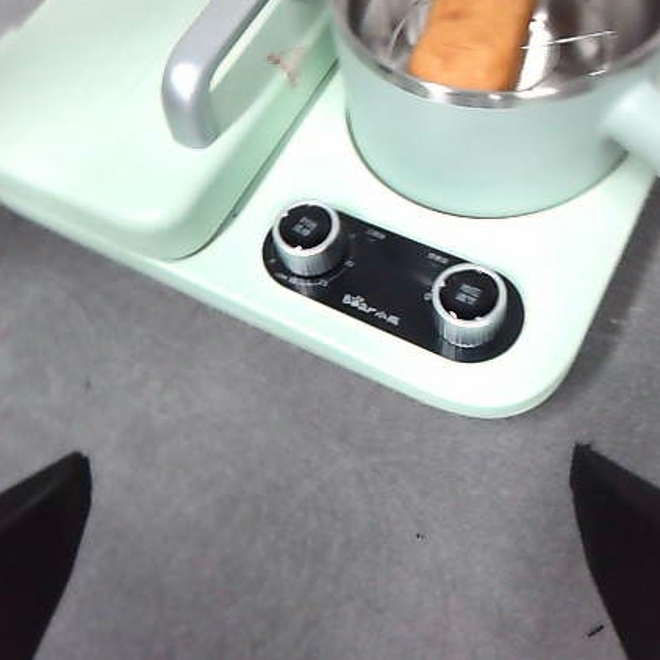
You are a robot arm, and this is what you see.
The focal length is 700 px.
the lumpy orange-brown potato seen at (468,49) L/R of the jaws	Right.
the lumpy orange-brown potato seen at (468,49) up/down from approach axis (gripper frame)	Up 2.5 inches.
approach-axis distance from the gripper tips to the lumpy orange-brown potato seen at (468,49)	8.2 inches.
